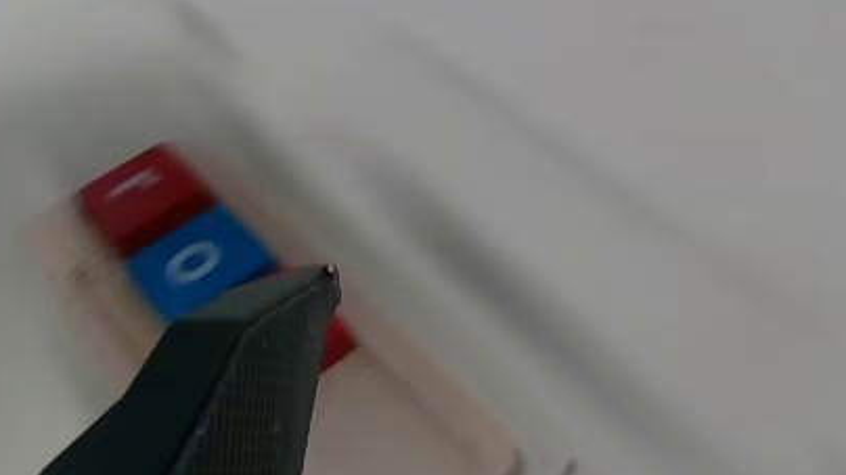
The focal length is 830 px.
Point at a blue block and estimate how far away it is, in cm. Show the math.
Pixel: (212, 254)
Opposite edges: (145, 295), (250, 234)
Apparent size = √((250 − 145)² + (295 − 234)²) = 121 px
Actual size ≈ 3.0 cm
Distance from the camera = focal length × actual size ÷ apparent size = 830 × 3.0 ÷ 121 = 20.6 cm
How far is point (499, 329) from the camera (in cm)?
21.8
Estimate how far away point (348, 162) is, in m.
0.27
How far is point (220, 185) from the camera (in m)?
0.27
